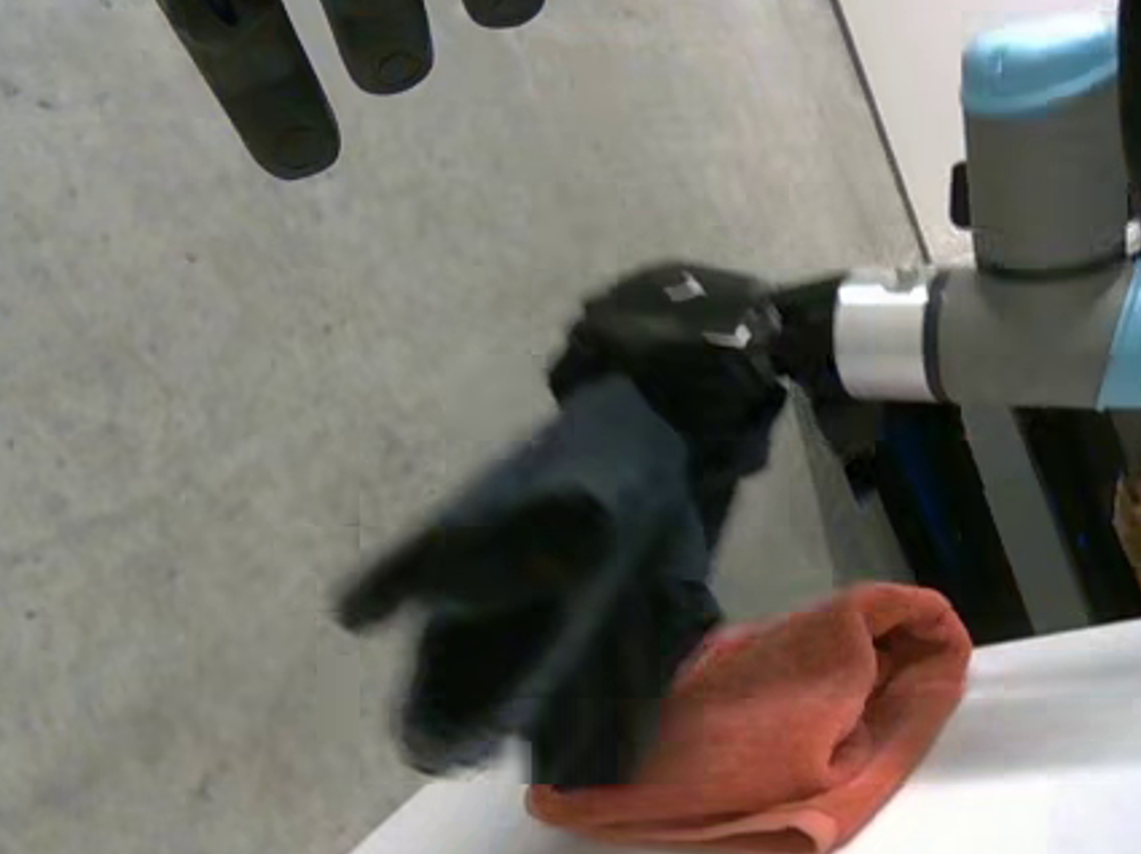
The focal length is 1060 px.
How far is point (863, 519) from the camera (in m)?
1.902
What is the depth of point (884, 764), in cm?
57.8
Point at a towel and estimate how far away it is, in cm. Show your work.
Pixel: (796, 721)
Edge pixels: (655, 844), (943, 603)
Span in pixels = sqrt((943 - 655)**2 + (844 - 603)**2) = 376 px
Real span ~ 22.1 cm
Depth = focal length * real span / span in pixels = 1060 * 22.1 / 376 = 62.3 cm
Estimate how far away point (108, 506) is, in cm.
70.9
